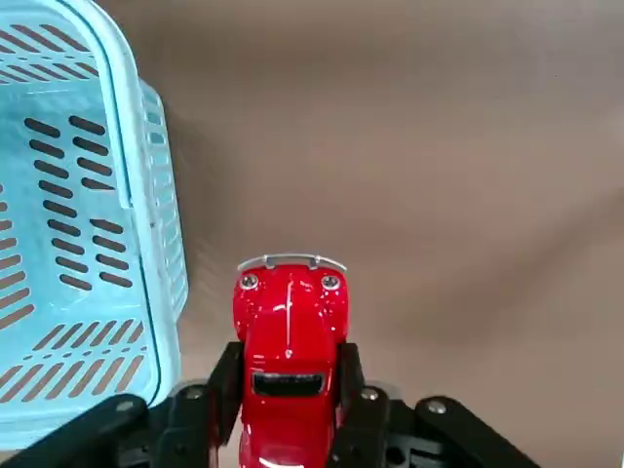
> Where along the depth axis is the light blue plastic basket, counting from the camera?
About 0.442 m from the camera.
